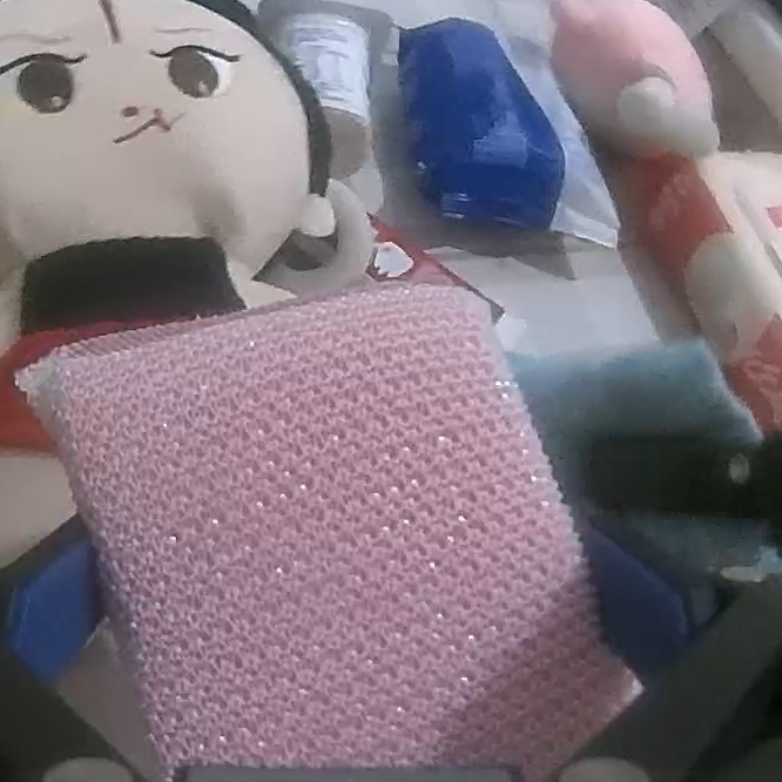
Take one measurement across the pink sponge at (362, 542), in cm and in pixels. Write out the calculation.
Real span ≈ 7.3 cm
Endpoints: (115, 634), (552, 473)
Span in pixels = √((552 - 115)² + (634 - 473)²) = 466 px
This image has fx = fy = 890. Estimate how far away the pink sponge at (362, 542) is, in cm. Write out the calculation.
Distance = focal length · real span / span in pixels = 890 · 7.3 / 466 = 13.9 cm
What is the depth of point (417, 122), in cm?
40.7
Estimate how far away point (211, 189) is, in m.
0.256
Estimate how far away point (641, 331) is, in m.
0.389
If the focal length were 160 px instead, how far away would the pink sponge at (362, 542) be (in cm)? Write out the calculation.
Distance = focal length · real span / span in pixels = 160 · 7.3 / 466 = 2.5 cm
